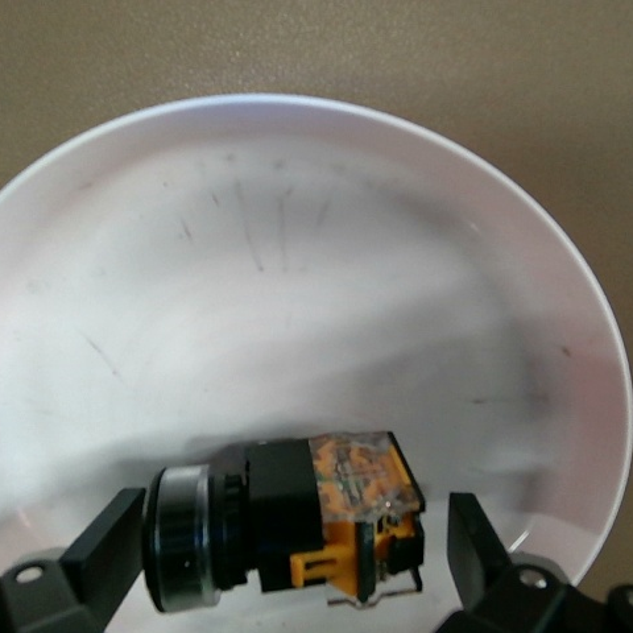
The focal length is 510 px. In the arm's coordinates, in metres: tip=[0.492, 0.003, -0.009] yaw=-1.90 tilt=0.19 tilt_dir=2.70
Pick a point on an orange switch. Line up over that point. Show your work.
Orange switch: at (286, 529)
Where the gripper would land: (303, 504)
Error right in the image ~ 0.000 m
Error up in the image ~ 0.023 m, ignoring height (the point only appears below the landing spot because of the viewpoint)
Image right, in the arm's axes = (cos(yaw), sin(yaw)) = (cos(-1.90), sin(-1.90)) = (-0.323, -0.946)
Image up, in the arm's axes = (-sin(yaw), cos(yaw)) = (0.946, -0.323)
Move = error right * image right + error up * image up = 0.000 * (-0.323, -0.946) + 0.023 * (0.946, -0.323) = (0.022, -0.007) m
Goal = tip + move = (0.492, 0.003) + (0.022, -0.007) = (0.514, -0.004) m
Length of the move = sqrt(0.022**2 + (-0.007)**2) = 0.023 m
Lined up to begin with (within 0.02 m)? 0.023 >= 0.02, so no
